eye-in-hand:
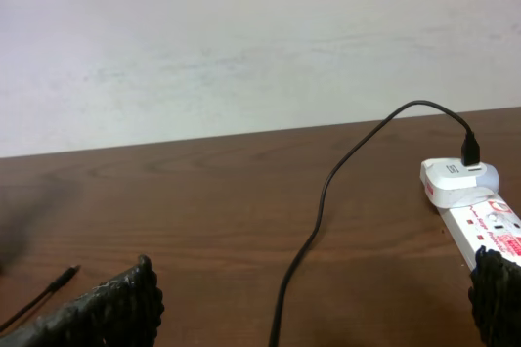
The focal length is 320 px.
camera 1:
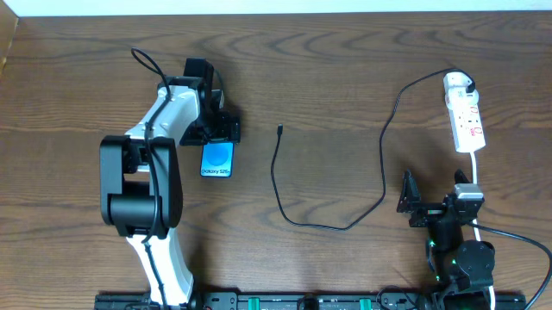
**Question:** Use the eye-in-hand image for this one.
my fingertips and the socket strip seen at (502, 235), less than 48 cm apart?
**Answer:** Yes.

